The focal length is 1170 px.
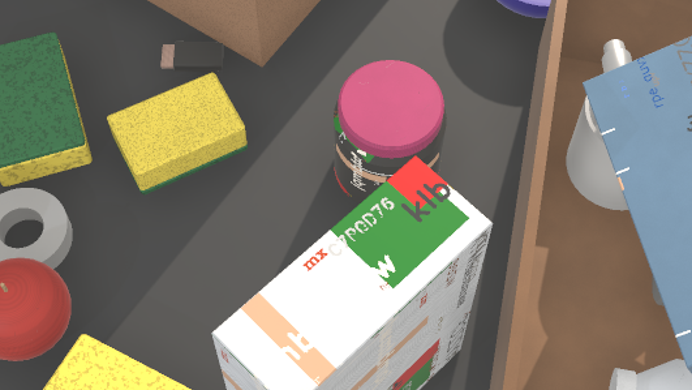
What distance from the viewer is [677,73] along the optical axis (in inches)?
29.43

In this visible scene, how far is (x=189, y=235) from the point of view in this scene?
871 millimetres

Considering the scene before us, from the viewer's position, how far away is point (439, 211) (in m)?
0.651

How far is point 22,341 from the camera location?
0.783 metres

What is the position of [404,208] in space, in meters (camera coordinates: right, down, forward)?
(0.033, 0.007, 0.652)

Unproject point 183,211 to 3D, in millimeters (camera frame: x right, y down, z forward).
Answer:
(-121, 12, 880)

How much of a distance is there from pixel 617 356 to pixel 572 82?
23.2 cm

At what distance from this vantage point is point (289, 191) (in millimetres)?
888

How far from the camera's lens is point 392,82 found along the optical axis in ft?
2.694

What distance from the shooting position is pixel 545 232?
86.9 cm

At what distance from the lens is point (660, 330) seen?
83.3 centimetres

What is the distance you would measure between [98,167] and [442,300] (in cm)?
33.3

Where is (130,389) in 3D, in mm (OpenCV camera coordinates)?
(-140, 126, 777)

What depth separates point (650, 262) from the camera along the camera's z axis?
709 mm
